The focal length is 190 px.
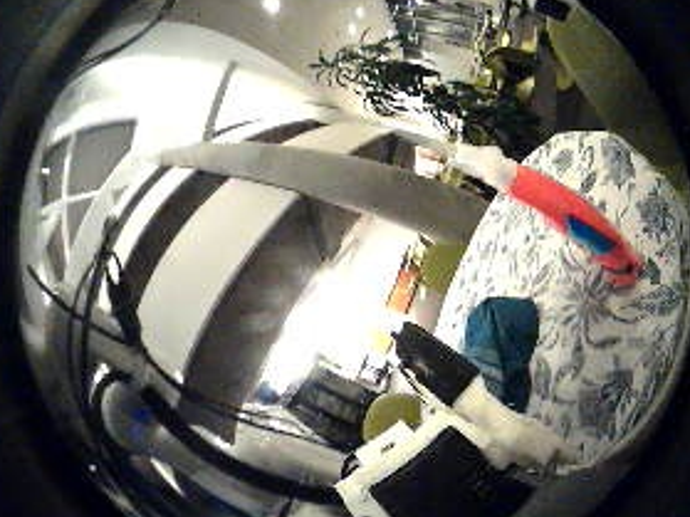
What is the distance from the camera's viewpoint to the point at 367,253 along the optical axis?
18.237 feet

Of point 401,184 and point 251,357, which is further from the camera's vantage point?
point 251,357

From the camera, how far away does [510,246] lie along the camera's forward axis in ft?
1.367

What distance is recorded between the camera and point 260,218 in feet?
6.718

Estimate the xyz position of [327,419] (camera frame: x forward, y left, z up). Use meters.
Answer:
(2.992, 0.391, -3.185)

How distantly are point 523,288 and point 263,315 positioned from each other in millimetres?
2746

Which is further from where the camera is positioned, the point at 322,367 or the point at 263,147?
the point at 322,367

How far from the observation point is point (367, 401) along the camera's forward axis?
332.4 cm

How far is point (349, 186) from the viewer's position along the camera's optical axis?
1.877m

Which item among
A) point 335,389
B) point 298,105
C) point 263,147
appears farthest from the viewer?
point 298,105

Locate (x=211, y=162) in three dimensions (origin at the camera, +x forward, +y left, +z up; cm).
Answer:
(251.5, 222.7, 159.2)

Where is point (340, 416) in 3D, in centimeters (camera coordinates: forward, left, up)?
(305.2, 14.5, -317.1)

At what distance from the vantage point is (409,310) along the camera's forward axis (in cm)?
490.1

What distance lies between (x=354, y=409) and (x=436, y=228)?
3.776 m

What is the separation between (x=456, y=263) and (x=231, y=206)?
8.639 feet

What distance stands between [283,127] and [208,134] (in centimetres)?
164.5

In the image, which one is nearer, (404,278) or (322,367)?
(322,367)

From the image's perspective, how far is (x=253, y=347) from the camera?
2.476 m

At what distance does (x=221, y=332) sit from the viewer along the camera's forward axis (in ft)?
5.920

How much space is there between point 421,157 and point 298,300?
4.655m

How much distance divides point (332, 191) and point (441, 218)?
45.52 inches

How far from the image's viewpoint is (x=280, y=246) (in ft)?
7.454

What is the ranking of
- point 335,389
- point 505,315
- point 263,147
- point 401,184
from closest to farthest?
point 505,315, point 401,184, point 263,147, point 335,389
